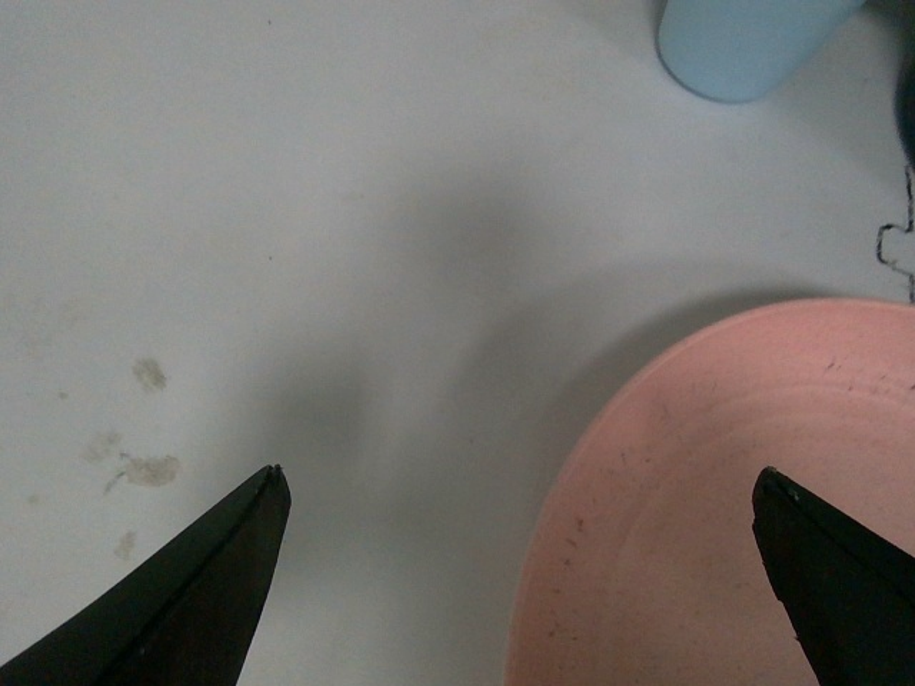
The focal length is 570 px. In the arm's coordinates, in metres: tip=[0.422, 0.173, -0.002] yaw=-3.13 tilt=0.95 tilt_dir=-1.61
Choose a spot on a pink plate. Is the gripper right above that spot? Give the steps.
Pink plate: pixel (646, 589)
Going straight down, the gripper lands at: (459, 529)
Error right in the picture ≈ 0.055 m
Error up in the picture ≈ -0.017 m
Picture right, in the arm's axes = (cos(yaw), sin(yaw)) = (cos(-3.13), sin(-3.13)) = (-1.000, -0.012)
Picture up, in the arm's axes = (-sin(yaw), cos(yaw)) = (0.012, -1.000)
Move = error right × picture right + error up × picture up = 0.055 × (-1.000, -0.012) + (-0.017) × (0.012, -1.000) = (-0.055, 0.016) m
New position = tip + move = (0.422, 0.173) + (-0.055, 0.016) = (0.367, 0.189) m
Length of the move = √((-0.055)² + 0.016²) = 0.057 m
Lined up (within 0.02 m)? 0.057 ≥ 0.02, so no
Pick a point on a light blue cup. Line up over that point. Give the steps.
Light blue cup: pixel (729, 50)
Going straight down, the gripper lands at: (459, 529)
Error right in the picture ≈ 0.098 m
Error up in the picture ≈ 0.175 m
Picture right, in the arm's axes = (cos(yaw), sin(yaw)) = (cos(-3.13), sin(-3.13)) = (-1.000, -0.012)
Picture up, in the arm's axes = (-sin(yaw), cos(yaw)) = (0.012, -1.000)
Move = error right × picture right + error up × picture up = 0.098 × (-1.000, -0.012) + 0.175 × (0.012, -1.000) = (-0.096, -0.176) m
New position = tip + move = (0.422, 0.173) + (-0.096, -0.176) = (0.326, -0.003) m
Length of the move = √((-0.096)² + (-0.176)²) = 0.200 m
Already lined up (within 0.02 m)? 0.200 ≥ 0.02, so no
